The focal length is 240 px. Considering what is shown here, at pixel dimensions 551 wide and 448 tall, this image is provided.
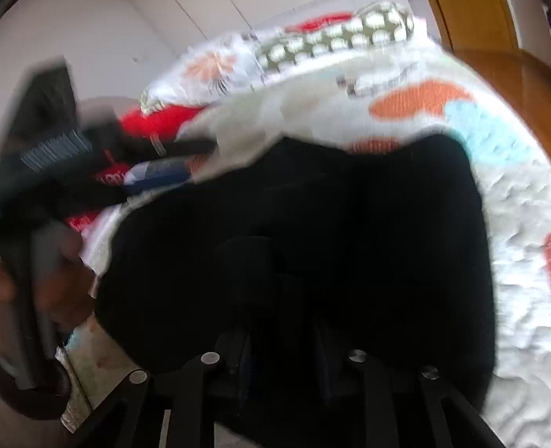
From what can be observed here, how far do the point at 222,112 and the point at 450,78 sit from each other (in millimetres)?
494

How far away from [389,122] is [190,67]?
2.384 ft

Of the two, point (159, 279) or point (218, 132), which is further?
point (218, 132)

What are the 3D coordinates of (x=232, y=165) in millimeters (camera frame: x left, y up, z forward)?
(55, 75, 302)

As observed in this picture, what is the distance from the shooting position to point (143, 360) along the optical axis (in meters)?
0.154

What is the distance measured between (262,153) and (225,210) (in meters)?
0.067

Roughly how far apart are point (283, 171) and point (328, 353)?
0.465 ft

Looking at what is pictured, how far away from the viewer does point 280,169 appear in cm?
19.0

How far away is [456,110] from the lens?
0.153m

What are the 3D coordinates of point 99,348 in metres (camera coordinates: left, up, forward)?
(0.220, -0.146, 0.210)

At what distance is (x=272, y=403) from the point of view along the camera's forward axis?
3.63 inches

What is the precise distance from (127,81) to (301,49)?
186.8cm

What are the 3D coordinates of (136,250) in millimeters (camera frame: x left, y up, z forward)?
(158, -26, 241)

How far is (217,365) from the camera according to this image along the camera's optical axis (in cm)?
6.8

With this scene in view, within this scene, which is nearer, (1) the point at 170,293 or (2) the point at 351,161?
(2) the point at 351,161

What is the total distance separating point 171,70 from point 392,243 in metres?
0.898

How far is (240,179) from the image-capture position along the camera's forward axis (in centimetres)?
21.2

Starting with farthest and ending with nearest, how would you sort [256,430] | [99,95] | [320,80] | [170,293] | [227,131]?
[99,95], [227,131], [320,80], [170,293], [256,430]

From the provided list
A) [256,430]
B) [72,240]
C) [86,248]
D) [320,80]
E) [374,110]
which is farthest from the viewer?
[86,248]

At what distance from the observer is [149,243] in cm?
23.3

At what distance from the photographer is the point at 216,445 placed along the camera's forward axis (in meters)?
0.089

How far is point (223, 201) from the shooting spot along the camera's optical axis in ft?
0.676
